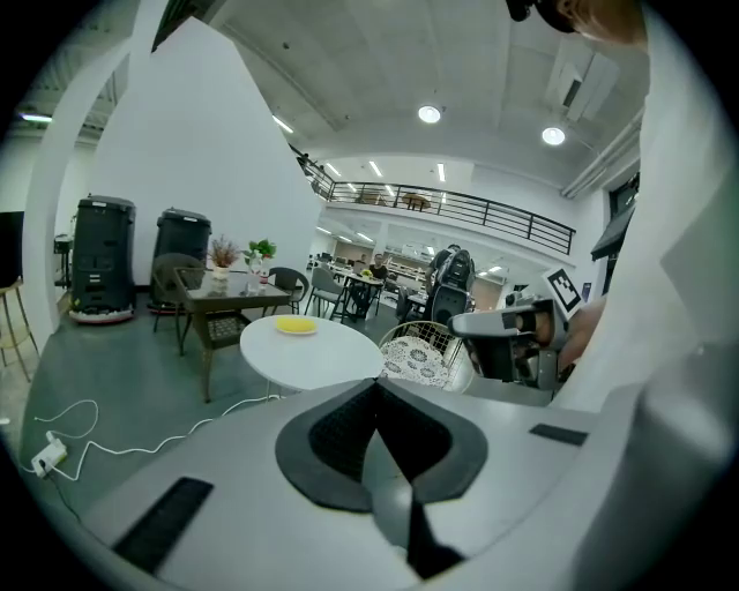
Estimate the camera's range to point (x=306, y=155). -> 444 centimeters or so.
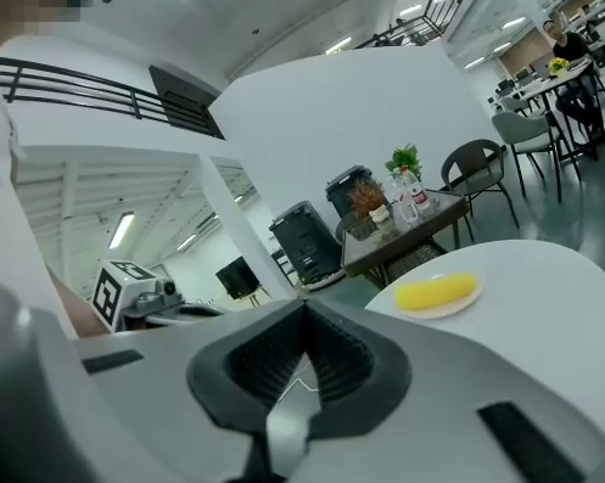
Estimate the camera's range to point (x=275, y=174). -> 271 centimeters or so.
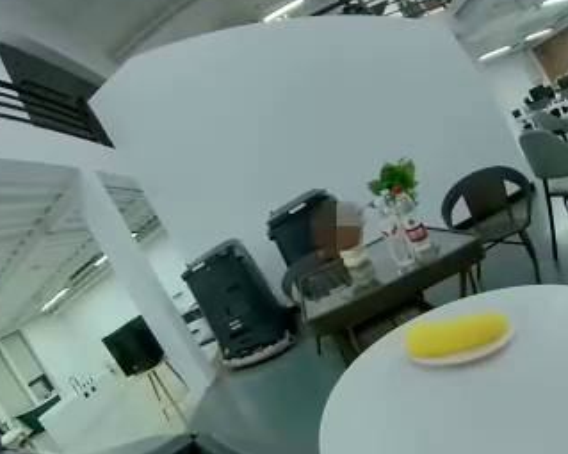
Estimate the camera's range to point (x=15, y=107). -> 173 centimeters or so.
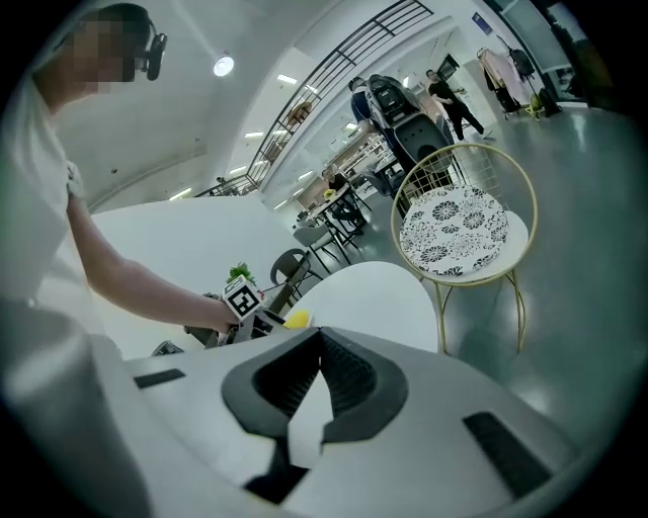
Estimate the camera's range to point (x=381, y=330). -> 24 centimeters or so.
